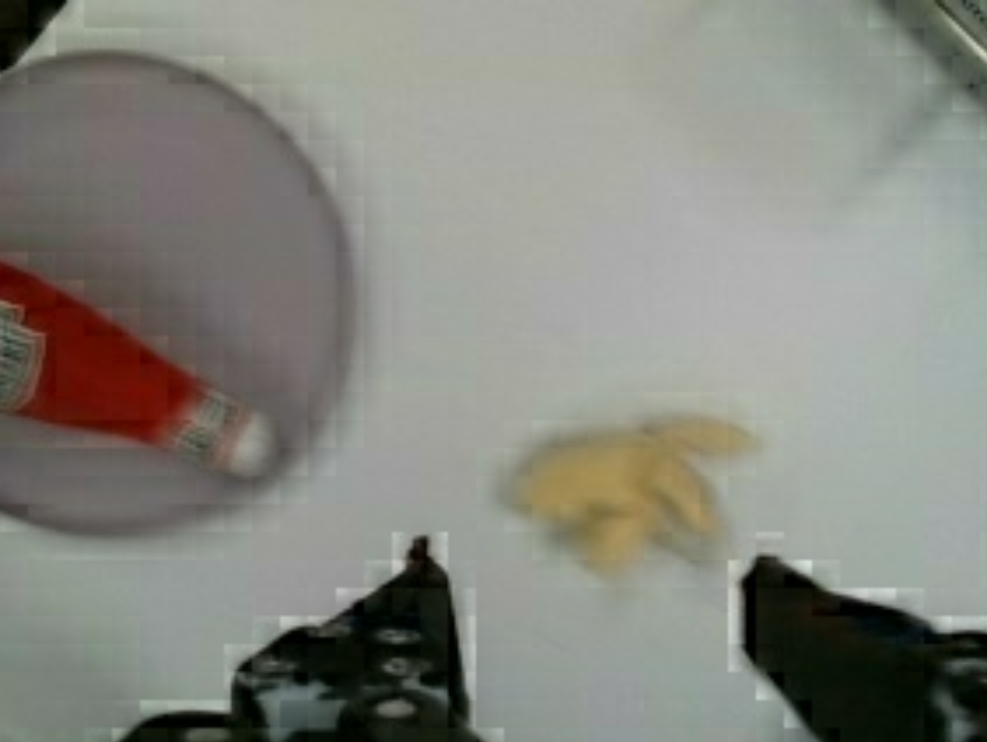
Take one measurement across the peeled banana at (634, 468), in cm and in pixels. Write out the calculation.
Actual size ≈ 5.7 cm
Opposite edges: (621, 432), (658, 534)
Size in pixels = √((658 − 621)² + (534 − 432)²) = 109 px
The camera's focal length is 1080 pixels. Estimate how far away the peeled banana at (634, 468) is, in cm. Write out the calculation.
Depth = focal length × actual size / size in pixels = 1080 × 5.7 / 109 = 56.5 cm
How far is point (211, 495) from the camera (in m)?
0.564
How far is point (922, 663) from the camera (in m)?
0.128
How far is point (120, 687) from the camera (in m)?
0.574
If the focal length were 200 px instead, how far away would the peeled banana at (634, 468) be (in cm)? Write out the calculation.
Depth = focal length × actual size / size in pixels = 200 × 5.7 / 109 = 10.5 cm
